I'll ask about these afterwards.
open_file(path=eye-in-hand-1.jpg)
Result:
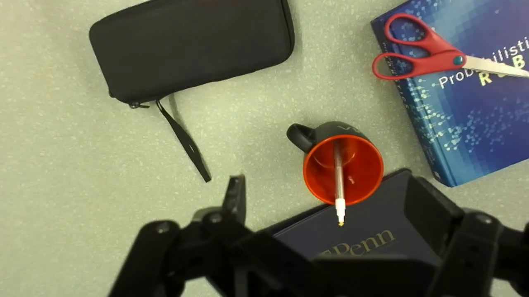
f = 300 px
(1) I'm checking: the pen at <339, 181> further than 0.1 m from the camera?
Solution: yes
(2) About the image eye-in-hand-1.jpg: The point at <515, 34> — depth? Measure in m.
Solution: 0.32 m
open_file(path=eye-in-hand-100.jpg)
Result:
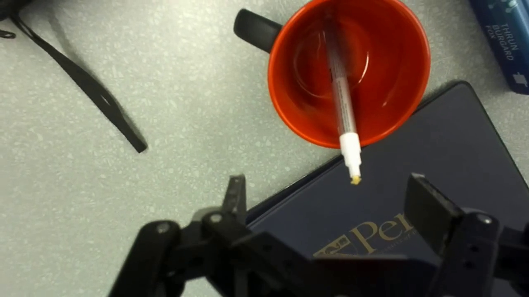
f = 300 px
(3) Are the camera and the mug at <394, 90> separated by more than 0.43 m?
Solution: no
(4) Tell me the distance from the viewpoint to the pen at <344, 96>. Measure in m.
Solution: 0.19 m
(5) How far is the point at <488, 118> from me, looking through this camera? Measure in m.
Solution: 0.25 m
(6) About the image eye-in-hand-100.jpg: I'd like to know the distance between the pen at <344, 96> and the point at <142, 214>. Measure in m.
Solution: 0.25 m
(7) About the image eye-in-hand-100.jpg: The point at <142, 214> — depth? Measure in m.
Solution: 0.33 m
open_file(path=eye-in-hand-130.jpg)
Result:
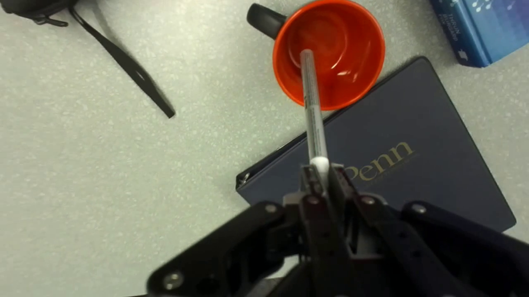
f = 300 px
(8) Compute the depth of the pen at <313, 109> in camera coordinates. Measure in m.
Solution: 0.19 m
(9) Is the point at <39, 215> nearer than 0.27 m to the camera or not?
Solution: no
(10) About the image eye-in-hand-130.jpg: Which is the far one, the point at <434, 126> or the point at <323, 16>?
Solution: the point at <434, 126>
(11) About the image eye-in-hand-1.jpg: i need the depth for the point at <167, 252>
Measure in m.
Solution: 0.10 m
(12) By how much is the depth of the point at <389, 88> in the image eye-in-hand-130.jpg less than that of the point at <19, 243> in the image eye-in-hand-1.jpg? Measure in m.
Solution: 0.21 m
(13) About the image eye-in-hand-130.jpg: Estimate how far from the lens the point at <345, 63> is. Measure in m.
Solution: 0.29 m
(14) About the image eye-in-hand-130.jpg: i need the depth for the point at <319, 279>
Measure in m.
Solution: 0.08 m
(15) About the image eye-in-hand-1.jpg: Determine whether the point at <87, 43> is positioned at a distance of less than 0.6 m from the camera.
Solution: yes
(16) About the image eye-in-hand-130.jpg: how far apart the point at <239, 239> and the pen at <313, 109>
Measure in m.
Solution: 0.11 m
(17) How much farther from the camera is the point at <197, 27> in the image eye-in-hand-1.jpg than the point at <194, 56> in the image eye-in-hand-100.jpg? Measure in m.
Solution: 0.08 m
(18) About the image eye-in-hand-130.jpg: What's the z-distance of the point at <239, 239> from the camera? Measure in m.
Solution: 0.10 m
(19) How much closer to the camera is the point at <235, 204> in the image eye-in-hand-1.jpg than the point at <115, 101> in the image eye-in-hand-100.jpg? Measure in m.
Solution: 0.15 m
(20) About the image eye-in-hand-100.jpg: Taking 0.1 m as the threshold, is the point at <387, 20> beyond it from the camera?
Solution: yes
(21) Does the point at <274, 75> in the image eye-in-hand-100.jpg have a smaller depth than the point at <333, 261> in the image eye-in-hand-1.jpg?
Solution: no
